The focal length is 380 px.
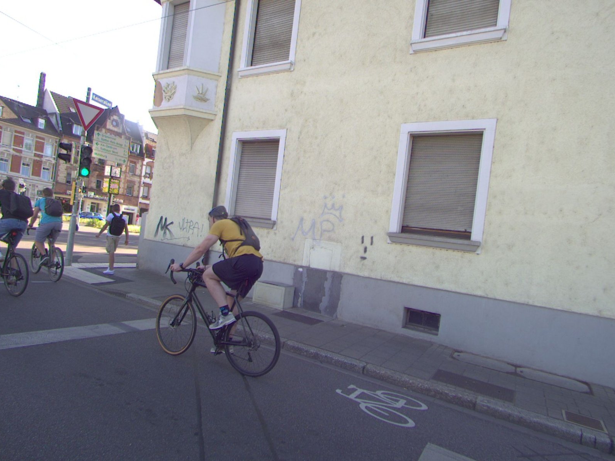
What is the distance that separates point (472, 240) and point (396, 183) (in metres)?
1.59

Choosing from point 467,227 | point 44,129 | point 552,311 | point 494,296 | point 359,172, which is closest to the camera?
point 552,311

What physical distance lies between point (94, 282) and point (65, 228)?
131 cm

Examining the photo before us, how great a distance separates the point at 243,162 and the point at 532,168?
19.0 ft

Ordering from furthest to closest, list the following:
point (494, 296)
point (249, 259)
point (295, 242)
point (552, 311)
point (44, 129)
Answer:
point (44, 129)
point (295, 242)
point (494, 296)
point (552, 311)
point (249, 259)

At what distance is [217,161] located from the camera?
9.07 meters

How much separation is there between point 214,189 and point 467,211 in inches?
222

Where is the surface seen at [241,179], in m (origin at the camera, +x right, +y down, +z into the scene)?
(-1.55, -1.16, 8.92)

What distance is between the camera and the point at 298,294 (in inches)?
301

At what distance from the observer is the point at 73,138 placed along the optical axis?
55.5 metres

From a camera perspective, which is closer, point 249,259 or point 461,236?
point 249,259

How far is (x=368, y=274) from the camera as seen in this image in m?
7.03

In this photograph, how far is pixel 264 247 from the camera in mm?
4331

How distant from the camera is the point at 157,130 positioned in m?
10.1

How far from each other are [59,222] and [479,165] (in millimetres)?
8410

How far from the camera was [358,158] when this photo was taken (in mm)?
7265

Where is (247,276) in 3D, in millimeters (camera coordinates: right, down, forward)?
(-654, 485, 4091)

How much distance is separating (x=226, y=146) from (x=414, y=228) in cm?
475

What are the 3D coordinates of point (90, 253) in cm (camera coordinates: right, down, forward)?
(-827, 84, 1422)

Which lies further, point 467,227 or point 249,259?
point 467,227

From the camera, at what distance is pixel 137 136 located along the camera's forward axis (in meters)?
67.4

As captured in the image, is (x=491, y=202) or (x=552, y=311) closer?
(x=552, y=311)

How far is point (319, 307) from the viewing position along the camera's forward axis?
7377 mm
